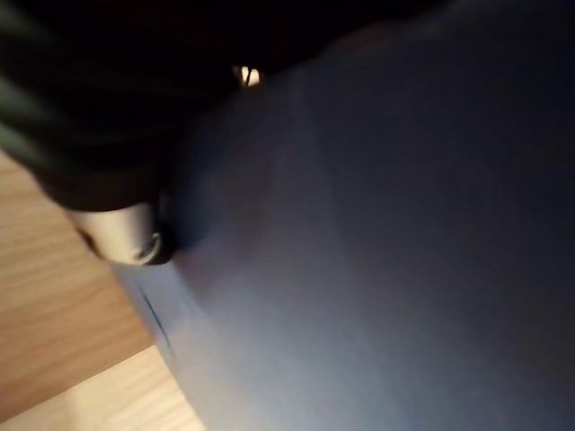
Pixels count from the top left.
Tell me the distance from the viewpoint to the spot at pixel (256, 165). 6.2 centimeters
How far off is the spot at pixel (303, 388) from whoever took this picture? 8.1 centimeters
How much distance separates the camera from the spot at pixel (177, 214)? 9.0 centimeters
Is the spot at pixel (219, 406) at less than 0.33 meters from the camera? Yep
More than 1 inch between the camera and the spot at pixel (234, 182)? Yep
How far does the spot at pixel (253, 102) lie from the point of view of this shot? 5.6 centimeters
